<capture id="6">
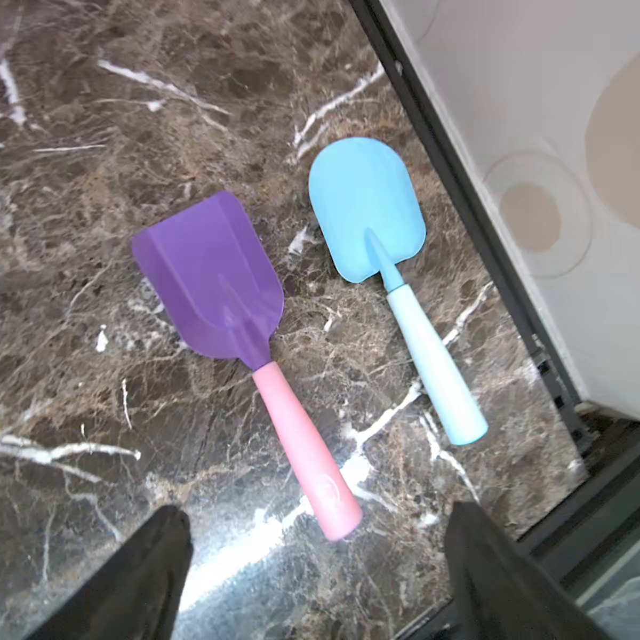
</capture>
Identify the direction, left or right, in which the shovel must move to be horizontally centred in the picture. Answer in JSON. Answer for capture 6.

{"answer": "right"}

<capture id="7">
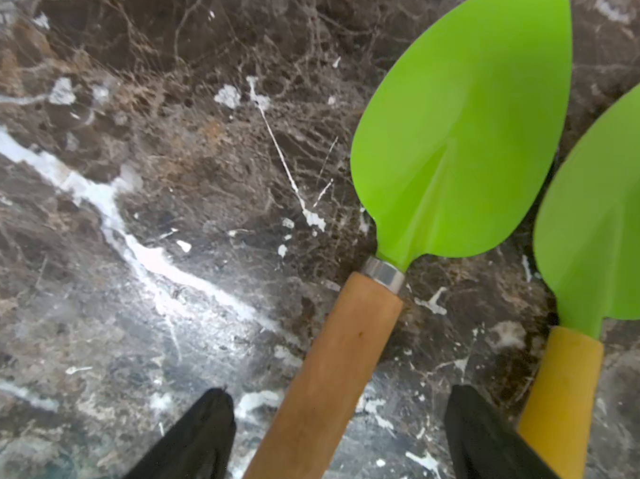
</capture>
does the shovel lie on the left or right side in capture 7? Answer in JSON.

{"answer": "right"}

